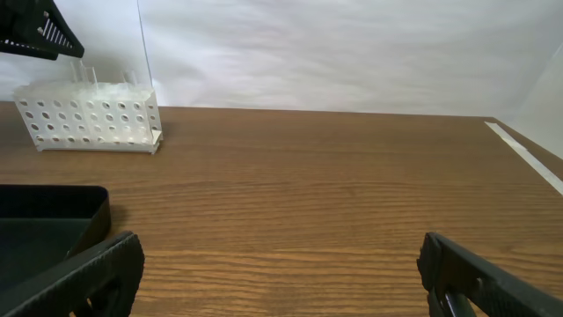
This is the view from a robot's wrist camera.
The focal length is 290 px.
Prompt: Would the rack at 89,115 remain out ahead of the end effector after it moves 0.45 m forward?
Response: nope

Prompt: In which lateral direction, left or right, does the rack at 89,115 sit relative to the gripper?
Response: left

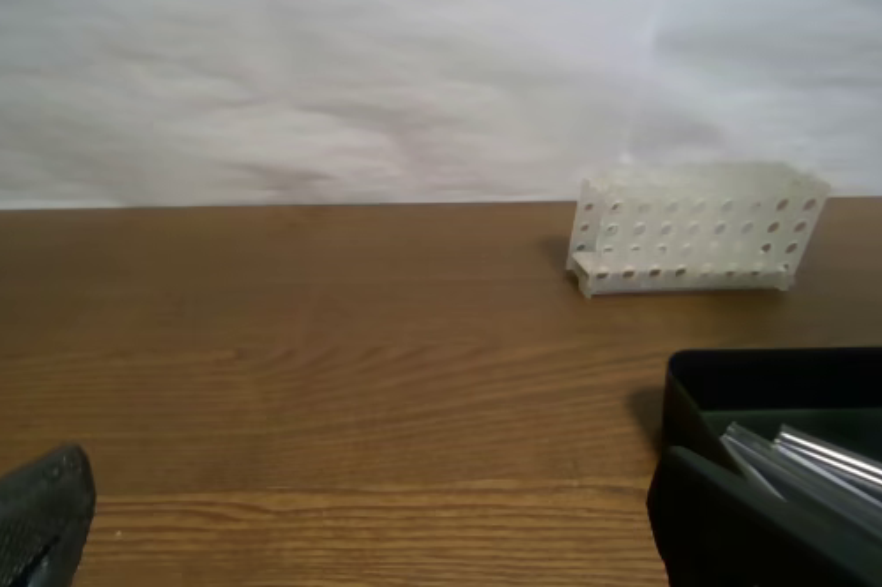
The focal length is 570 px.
Prompt: Would the tray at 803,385 remain out ahead of the end effector after it moves 0.4 m forward?
Response: nope

Prompt: In which lateral direction, left or right, does the rack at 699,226 sit relative to the gripper?
Response: right

